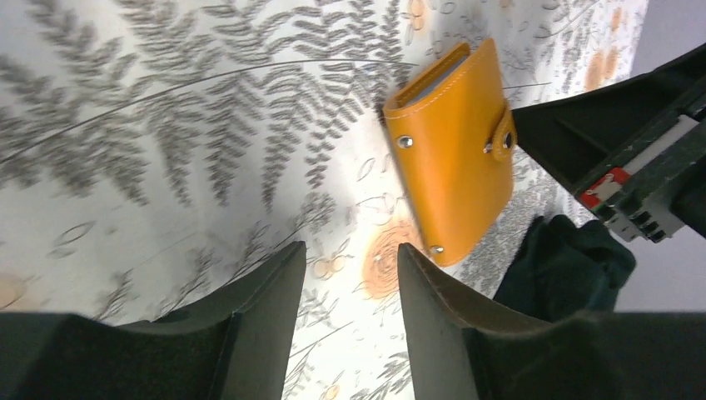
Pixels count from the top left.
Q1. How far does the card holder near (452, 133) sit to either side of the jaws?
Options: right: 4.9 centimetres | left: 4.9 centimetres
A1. right: 4.9 centimetres

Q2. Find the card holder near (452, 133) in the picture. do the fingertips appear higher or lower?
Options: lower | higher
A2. lower

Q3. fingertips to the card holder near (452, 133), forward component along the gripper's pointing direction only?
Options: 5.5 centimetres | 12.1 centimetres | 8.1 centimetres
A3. 5.5 centimetres

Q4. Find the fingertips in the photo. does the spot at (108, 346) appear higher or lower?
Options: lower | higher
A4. lower

